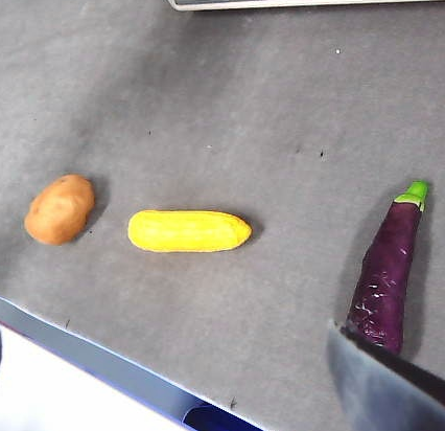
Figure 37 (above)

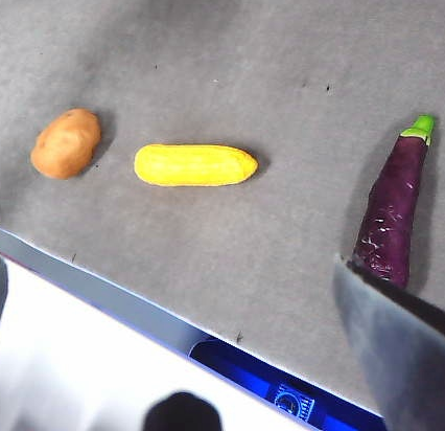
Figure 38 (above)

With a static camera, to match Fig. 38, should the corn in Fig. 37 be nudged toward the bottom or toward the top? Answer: toward the top
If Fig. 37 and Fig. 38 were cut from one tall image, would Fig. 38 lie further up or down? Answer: down
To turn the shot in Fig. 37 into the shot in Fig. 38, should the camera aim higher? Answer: no
